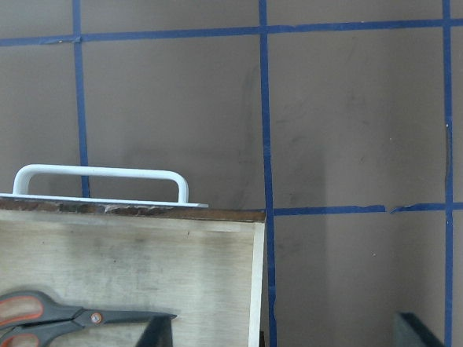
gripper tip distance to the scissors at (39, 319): 30.7 cm
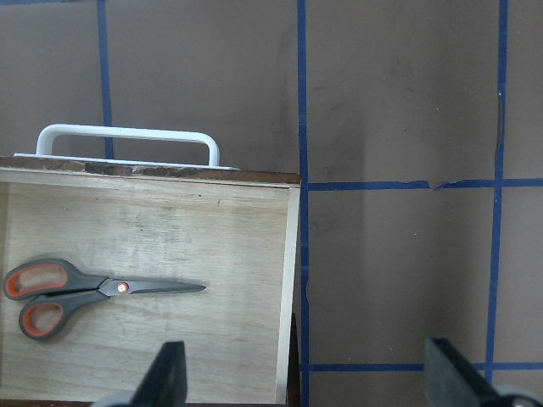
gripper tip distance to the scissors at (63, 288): 30.1 cm
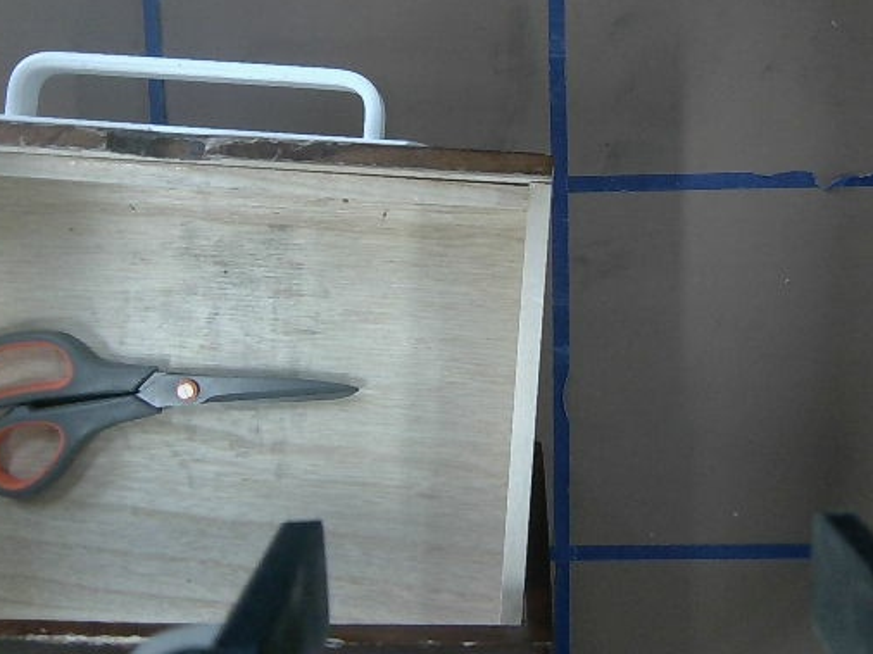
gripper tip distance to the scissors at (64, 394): 30.1 cm
